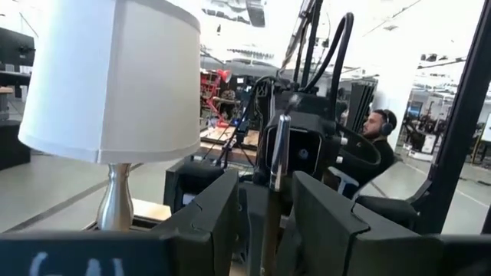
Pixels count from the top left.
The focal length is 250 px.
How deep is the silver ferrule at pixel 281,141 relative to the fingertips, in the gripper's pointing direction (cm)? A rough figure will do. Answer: 8cm
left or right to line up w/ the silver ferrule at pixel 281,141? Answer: right
